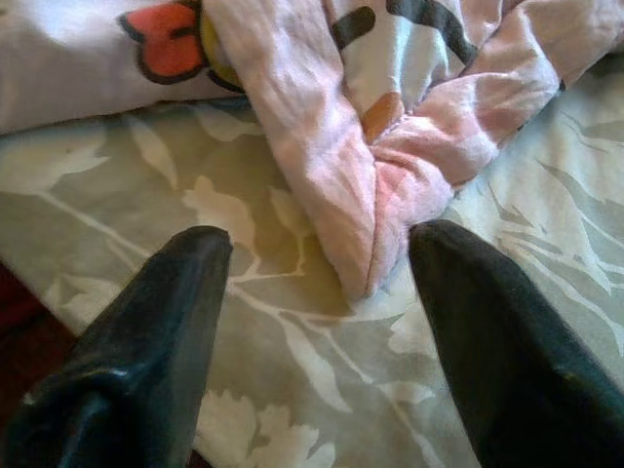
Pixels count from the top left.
- Point to the floral grey sheet.
= 146,185
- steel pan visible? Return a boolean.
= false
- need distance the spot at pixel 411,170 to the spot at pixel 102,299
Give it in inches. Round it.
= 6
